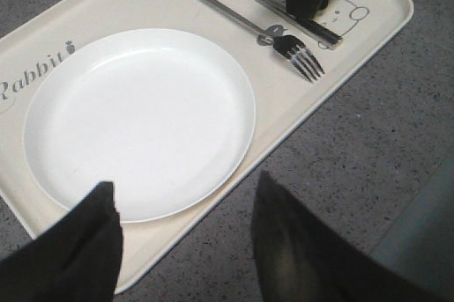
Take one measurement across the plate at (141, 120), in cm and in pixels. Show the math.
Actual size ≈ 18.2 cm
Edges: (35, 95), (246, 151)
Size in the image = √((246 - 35)² + (151 - 95)²) = 218 px
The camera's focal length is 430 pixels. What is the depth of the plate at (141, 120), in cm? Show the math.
Distance from the camera = focal length · actual size / size in the image = 430 · 18.2 / 218 = 35.9 cm
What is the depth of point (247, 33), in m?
0.407
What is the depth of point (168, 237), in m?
0.301
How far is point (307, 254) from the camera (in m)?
0.084
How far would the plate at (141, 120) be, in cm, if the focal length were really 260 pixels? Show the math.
Distance from the camera = focal length · actual size / size in the image = 260 · 18.2 / 218 = 21.7 cm
